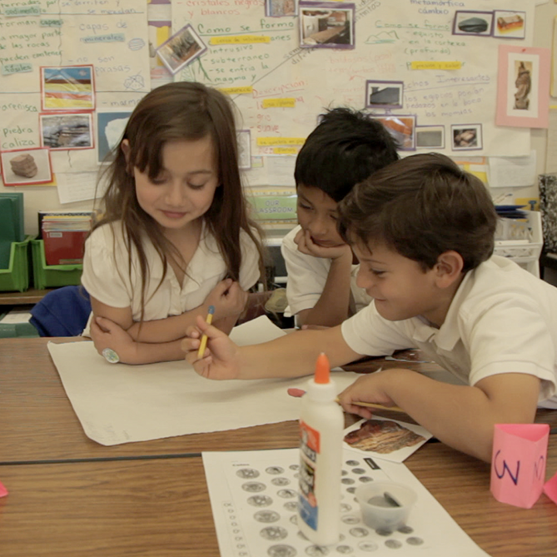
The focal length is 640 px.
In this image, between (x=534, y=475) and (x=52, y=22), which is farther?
(x=52, y=22)

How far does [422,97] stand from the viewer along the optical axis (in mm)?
2770

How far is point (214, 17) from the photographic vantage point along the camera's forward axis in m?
2.58

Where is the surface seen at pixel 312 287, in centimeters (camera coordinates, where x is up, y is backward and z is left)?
(-2, -157, -8)

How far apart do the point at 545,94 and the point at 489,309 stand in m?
2.32

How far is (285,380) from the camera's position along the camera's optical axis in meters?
1.08

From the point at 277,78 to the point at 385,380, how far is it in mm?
2024

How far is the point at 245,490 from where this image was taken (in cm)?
70

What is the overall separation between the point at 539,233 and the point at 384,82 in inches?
35.6

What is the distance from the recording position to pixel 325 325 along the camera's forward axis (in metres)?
1.50

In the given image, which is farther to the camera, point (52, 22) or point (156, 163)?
point (52, 22)

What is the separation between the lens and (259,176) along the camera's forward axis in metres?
2.71

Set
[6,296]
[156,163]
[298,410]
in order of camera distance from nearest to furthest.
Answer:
[298,410] → [156,163] → [6,296]

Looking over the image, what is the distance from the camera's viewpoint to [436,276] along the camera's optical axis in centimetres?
93

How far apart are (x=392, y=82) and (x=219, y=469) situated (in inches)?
91.3

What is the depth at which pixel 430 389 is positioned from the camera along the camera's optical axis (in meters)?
0.84

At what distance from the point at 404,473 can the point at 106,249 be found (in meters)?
0.72

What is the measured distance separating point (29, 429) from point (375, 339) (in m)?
0.58

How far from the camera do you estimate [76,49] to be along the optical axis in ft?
8.22

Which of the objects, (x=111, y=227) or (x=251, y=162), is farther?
(x=251, y=162)

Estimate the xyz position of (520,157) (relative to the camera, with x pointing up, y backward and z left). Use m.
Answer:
(0.54, -2.88, -1.08)

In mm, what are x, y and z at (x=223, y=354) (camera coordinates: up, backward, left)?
(-122, -1034, 89)

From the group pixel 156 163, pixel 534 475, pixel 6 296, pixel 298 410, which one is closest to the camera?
pixel 534 475
